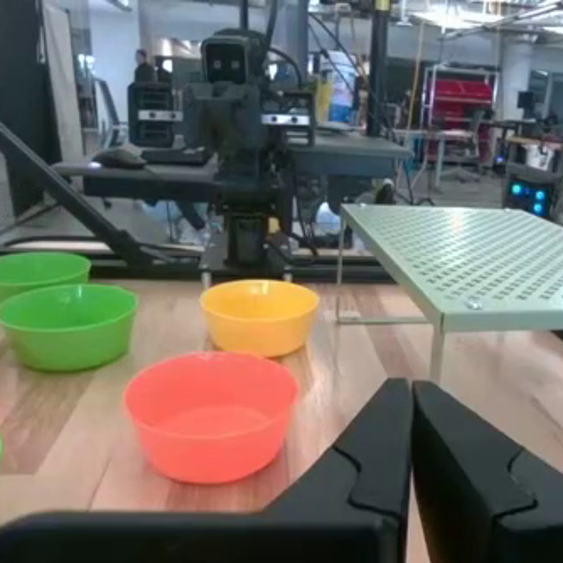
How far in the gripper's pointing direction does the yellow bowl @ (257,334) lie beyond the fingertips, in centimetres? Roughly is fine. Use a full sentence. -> The forward distance from the fingertips along the gripper's pointing direction to the yellow bowl @ (257,334) is 38 centimetres.
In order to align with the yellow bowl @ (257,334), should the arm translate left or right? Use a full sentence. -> To bring the tool in line with the yellow bowl @ (257,334), nudge it left.
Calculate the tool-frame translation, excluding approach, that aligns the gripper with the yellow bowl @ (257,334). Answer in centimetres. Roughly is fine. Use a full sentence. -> The sideways and vertical offset from the gripper's axis to the yellow bowl @ (257,334) is 11 centimetres to the left and 15 centimetres down.
